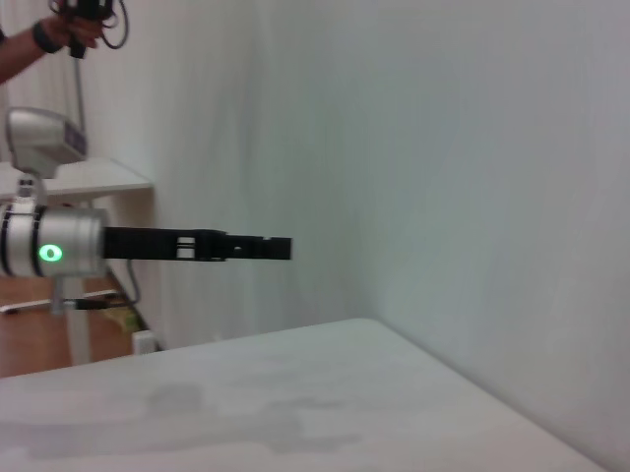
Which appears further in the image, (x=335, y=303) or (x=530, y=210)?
(x=335, y=303)

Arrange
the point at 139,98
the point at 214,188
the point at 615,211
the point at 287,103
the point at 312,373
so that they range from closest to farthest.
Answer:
the point at 615,211 → the point at 312,373 → the point at 287,103 → the point at 214,188 → the point at 139,98

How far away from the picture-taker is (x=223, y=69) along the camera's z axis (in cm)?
113.3

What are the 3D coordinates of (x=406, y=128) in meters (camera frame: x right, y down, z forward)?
(0.100, -0.129, 0.706)

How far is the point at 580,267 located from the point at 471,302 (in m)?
0.142

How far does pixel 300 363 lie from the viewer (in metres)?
0.708

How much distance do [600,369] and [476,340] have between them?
5.68 inches

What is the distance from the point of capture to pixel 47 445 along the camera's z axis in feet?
1.778

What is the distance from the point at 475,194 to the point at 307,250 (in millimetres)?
367

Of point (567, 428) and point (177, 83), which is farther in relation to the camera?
point (177, 83)

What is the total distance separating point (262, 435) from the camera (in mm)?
564

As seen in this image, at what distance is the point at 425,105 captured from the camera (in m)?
0.674

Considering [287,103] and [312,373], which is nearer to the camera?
[312,373]

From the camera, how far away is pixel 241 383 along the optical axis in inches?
25.92

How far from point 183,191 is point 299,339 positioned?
0.738m

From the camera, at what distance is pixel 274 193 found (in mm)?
1009

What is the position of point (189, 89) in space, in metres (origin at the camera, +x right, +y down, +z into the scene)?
(-0.286, -0.320, 1.297)

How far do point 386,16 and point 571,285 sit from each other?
0.387m

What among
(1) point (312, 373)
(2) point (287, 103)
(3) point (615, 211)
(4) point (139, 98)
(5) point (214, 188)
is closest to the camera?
(3) point (615, 211)

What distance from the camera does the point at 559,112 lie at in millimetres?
528

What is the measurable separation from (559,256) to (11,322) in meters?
2.044

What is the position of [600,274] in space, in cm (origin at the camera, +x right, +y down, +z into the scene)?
(23.7, 3.2, 51.0)

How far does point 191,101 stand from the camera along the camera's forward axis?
1298 mm
